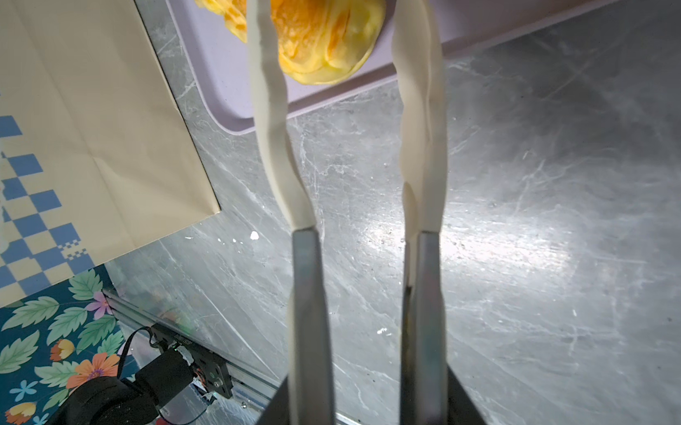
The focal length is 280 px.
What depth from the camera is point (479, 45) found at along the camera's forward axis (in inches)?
4.43

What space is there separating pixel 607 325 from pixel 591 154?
8.8cm

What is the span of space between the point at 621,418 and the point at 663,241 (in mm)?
108

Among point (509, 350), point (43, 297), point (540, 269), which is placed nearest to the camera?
point (540, 269)

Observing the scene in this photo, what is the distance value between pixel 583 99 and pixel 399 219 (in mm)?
110

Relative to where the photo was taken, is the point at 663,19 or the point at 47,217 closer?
the point at 663,19

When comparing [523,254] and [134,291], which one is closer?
[523,254]

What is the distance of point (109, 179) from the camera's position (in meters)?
0.224

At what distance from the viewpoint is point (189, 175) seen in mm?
269

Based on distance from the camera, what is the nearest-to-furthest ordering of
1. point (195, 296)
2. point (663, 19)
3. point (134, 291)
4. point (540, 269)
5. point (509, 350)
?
point (663, 19), point (540, 269), point (509, 350), point (195, 296), point (134, 291)

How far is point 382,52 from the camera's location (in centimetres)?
15.1

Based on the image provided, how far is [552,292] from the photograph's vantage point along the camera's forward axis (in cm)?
14.4

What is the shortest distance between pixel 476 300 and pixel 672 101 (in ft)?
0.423

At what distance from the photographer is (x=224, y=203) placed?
0.290 metres

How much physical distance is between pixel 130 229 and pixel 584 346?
1.040ft

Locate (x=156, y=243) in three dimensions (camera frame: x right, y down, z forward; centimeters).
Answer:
(-25.4, 4.1, 41.9)

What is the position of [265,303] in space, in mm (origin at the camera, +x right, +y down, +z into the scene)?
(-79, 93, 314)

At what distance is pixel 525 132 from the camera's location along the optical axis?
12.6cm

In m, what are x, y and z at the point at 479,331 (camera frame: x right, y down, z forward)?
(0.094, 0.075, 0.178)

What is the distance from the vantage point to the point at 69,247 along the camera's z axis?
208 millimetres

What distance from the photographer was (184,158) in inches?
10.52

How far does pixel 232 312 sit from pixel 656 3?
419 mm

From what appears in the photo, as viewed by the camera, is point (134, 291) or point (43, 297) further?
point (43, 297)
